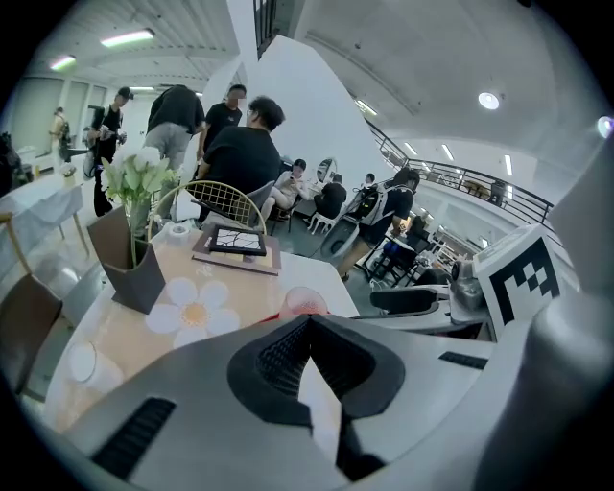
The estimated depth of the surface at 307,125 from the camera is 7.7 ft.
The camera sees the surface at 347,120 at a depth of 8.1 ft.
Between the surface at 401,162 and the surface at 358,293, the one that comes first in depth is the surface at 358,293.
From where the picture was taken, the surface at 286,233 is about 7.5 ft away.
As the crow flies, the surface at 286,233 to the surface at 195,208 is 5.7 ft.
